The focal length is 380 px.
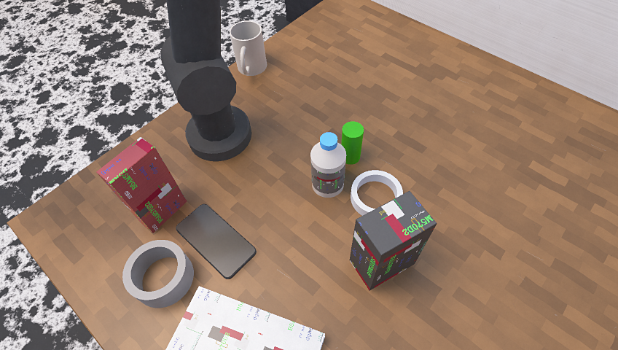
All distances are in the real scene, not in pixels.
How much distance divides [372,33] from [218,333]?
0.819m

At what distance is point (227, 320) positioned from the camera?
1.992ft

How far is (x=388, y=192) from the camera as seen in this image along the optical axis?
0.750 meters

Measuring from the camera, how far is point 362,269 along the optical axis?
625 mm

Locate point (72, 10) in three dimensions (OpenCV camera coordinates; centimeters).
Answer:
(-134.1, -93.2, 217.0)

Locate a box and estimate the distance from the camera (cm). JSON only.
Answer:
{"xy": [390, 239], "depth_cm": 52.4}

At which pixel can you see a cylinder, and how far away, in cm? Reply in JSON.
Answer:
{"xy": [352, 141], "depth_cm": 72.7}

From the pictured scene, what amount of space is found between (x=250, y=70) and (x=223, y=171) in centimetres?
28.8

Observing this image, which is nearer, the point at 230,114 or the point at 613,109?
the point at 230,114

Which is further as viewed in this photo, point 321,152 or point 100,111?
point 100,111

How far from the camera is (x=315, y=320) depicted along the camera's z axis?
2.038 feet

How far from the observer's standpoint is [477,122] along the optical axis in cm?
84.1

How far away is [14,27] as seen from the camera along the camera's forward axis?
209.9 centimetres

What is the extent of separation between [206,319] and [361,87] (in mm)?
608

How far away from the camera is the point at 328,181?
700 millimetres

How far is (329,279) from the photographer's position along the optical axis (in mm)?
658

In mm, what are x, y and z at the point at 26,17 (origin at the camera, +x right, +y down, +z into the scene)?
(-1585, -885, 2149)

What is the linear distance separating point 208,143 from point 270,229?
0.740 ft

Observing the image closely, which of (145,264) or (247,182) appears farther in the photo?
(247,182)
